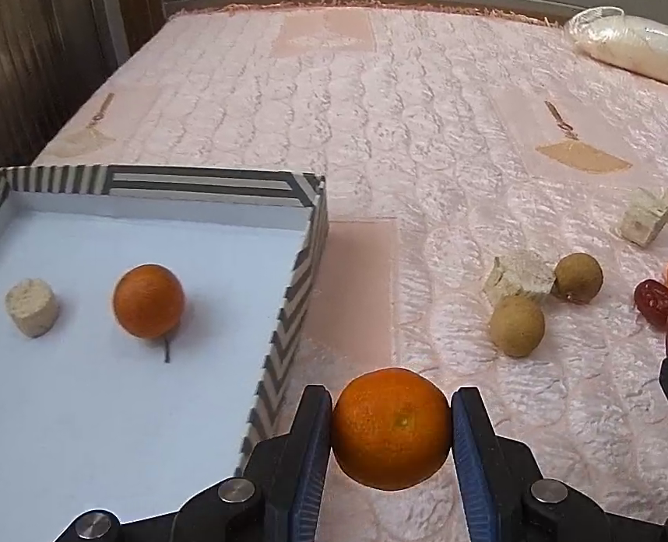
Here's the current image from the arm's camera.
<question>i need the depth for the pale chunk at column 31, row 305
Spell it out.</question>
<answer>Two hundred four millimetres.</answer>
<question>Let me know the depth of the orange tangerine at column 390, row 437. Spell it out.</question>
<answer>One hundred five millimetres.</answer>
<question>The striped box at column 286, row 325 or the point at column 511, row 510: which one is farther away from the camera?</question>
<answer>The striped box at column 286, row 325.</answer>
